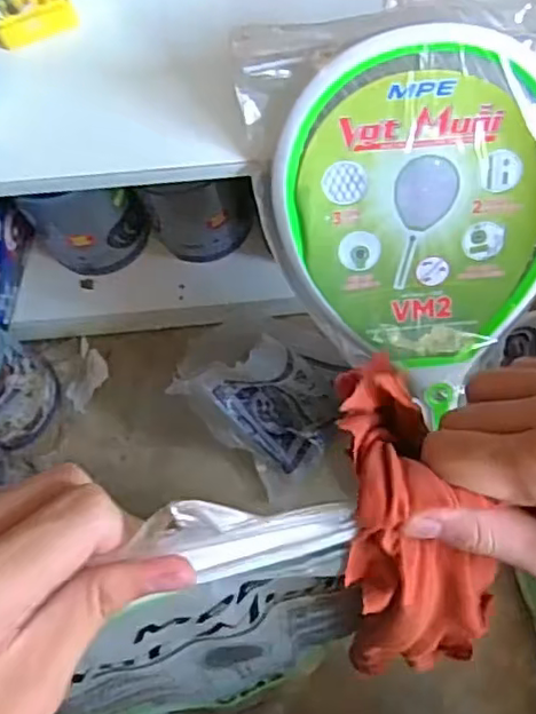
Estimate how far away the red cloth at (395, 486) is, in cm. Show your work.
Opposite edges: (399, 371), (412, 667)
Real span ≈ 11.8 cm
Apparent span = √((412 − 399)² + (667 − 371)²) = 296 px
Focal length ≈ 670 px
Distance = focal length × real span / apparent span = 670 × 11.8 / 296 = 26.7 cm
